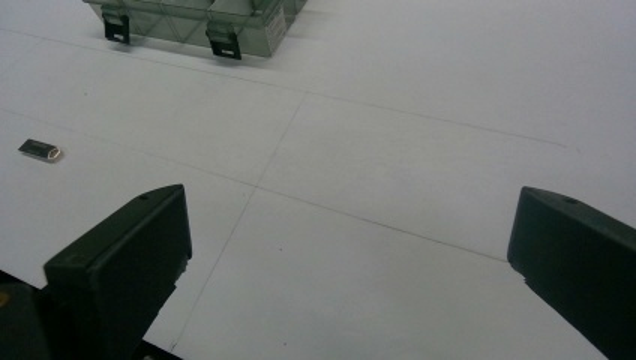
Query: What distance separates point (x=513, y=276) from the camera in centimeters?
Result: 18.2
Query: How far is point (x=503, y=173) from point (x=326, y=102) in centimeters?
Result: 13.6
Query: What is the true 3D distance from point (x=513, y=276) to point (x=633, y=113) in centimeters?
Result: 16.0
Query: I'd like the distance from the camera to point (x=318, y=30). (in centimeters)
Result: 30.4
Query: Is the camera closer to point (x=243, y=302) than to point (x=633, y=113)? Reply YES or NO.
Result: YES.
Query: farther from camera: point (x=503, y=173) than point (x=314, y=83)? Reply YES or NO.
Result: NO.
